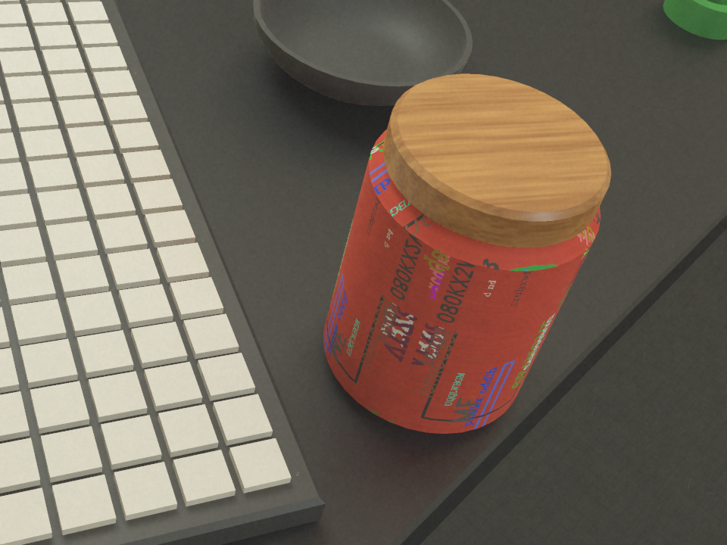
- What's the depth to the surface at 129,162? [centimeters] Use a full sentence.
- The surface at 129,162 is at a depth of 43.0 cm.
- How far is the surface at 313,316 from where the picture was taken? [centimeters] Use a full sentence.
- In this image, the depth of the surface at 313,316 is roughly 41.4 cm.
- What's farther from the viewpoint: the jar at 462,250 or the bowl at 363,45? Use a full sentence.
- Comparing the bowl at 363,45 and the jar at 462,250, the more distant object is the bowl.
